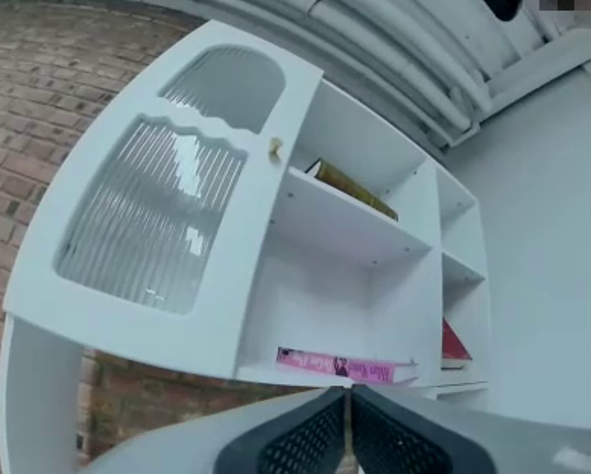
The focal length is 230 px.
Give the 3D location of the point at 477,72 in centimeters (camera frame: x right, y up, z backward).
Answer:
(104.6, 110.5, -101.6)

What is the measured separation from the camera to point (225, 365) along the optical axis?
0.246 m

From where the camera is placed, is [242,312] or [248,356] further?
[248,356]

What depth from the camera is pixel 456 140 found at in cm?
111.9

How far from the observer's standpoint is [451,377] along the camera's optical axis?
0.378 m

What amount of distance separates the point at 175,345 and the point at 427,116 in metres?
1.423

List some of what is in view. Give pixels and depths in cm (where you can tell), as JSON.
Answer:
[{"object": "pink book", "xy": [344, 366], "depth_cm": 32.3}, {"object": "cabinet door", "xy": [158, 216]}]

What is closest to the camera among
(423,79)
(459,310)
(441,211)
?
(459,310)

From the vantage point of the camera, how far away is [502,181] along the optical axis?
90.1 cm

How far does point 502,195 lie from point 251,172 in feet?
4.038

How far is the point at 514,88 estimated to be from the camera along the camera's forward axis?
2.757 ft

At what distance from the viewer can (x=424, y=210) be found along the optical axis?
0.577 metres

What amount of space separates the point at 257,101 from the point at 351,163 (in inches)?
13.61

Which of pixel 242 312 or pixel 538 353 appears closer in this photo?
pixel 242 312

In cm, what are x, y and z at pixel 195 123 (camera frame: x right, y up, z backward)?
(-15.8, 17.4, -34.5)

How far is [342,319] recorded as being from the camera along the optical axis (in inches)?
23.33

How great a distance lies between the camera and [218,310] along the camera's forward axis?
0.267 metres

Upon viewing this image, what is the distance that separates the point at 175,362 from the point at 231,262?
0.134 metres
